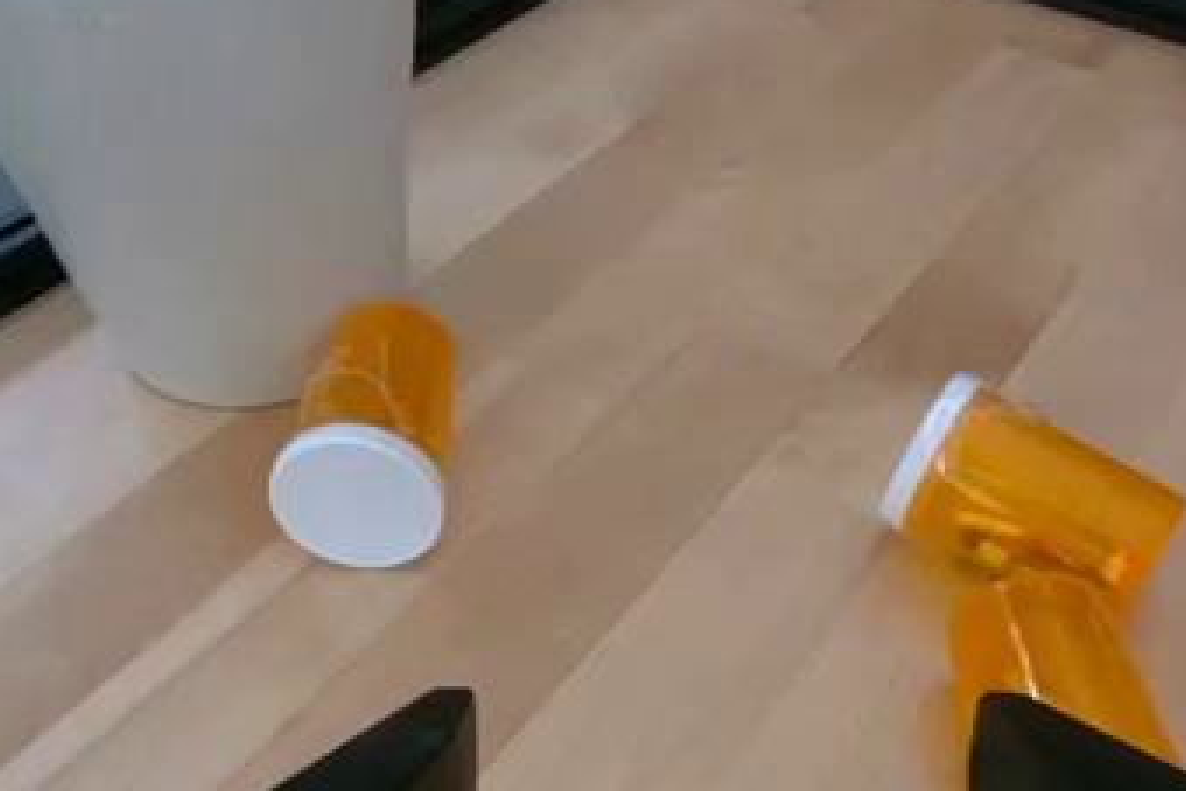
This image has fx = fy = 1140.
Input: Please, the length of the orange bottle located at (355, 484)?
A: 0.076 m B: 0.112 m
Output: A
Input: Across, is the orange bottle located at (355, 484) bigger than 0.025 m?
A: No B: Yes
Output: B
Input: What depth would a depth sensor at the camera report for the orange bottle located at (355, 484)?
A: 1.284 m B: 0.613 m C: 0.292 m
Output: C
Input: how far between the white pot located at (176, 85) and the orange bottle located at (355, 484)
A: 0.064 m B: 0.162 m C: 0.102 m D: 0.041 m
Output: C
